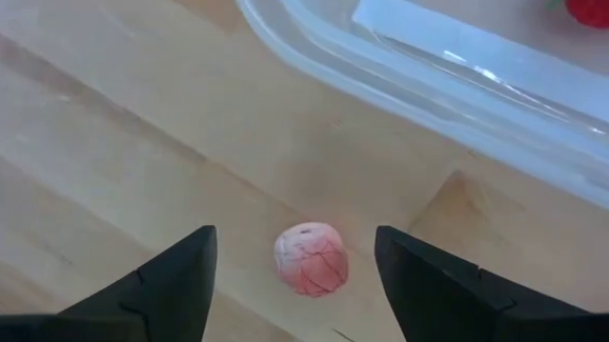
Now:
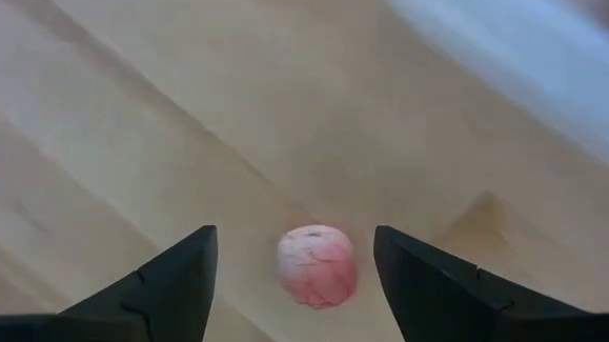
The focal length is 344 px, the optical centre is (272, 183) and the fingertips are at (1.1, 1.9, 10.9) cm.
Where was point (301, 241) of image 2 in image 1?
[293, 239]
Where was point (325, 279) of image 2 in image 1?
[318, 270]
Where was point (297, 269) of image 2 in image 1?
[292, 264]
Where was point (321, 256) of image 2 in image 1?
[312, 249]
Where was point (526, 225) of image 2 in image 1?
[495, 196]
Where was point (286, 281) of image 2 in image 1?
[284, 275]
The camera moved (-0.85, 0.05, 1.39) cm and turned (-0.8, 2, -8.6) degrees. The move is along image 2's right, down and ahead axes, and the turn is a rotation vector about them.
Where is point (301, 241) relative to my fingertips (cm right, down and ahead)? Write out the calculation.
Match in image 1: (293, 239)
Lens distortion: small
With the camera's turn undone = (293, 239) rotated by (0.8, -2, 8.6) degrees = (273, 236)
Disparity in x = 273 - 301 = -28 px
Pixels from centre = 273 - 272 = 1 px
Depth = (focal length · move right - pixels from centre · move ahead) / disparity = (344 · (-0.85) - 1 · 1.39) / (-28) = (-292.4 - 1.39) / (-28) = -293.79 / (-28) = 10.5 cm
Right of the camera = (x - centre x) · depth / focal length = (301 - 272) · 10.5 / 344 = 0.9 cm
Down from the camera = (y - centre y) · depth / focal length = (241 - 183) · 10.5 / 344 = 1.8 cm
From the fingertips = (right, down, depth) - fingertips = (0.9, 1.8, 10.5) - (1.1, 1.9, 10.9) = (-0.2, -0.1, -0.4) cm
Would the fingertips close on that exact spot? yes
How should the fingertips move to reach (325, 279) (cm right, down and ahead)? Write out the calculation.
Match in image 1: (318, 270)
Lens distortion: small
With the camera's turn undone = (318, 270) rotated by (0.8, -2, 8.6) degrees = (293, 270)
Disparity in x = 293 - 325 = -32 px
Pixels from centre = 293 - 272 = 21 px
Depth = (focal length · move right - pixels from centre · move ahead) / disparity = (344 · (-0.85) - 21 · 1.39) / (-32) = (-292.4 - 29.19) / (-32) = -321.59 / (-32) = 10.0 cm
Right of the camera = (x - centre x) · depth / focal length = (325 - 272) · 10.0 / 344 = 1.5 cm
Down from the camera = (y - centre y) · depth / focal length = (279 - 183) · 10.0 / 344 = 2.8 cm
From the fingertips = (right, down, depth) - fingertips = (1.5, 2.8, 10.0) - (1.1, 1.9, 10.9) = (0.4, 0.9, -0.9) cm
Would the fingertips close on that exact spot? yes
